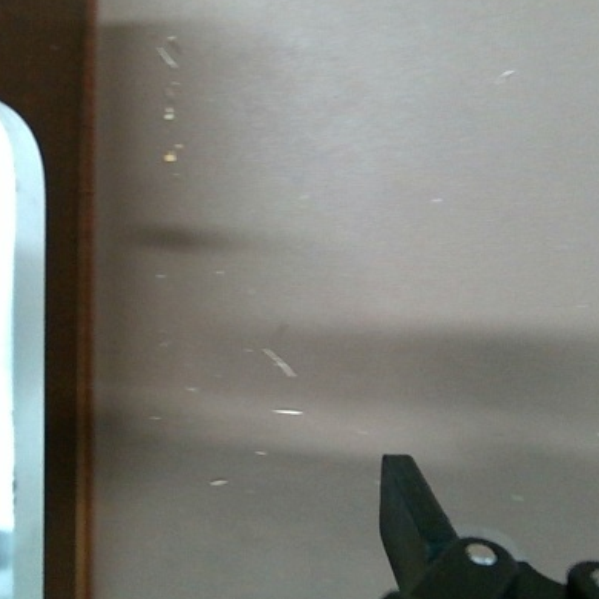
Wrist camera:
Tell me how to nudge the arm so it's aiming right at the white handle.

left: 3.7 cm; up: 8.7 cm

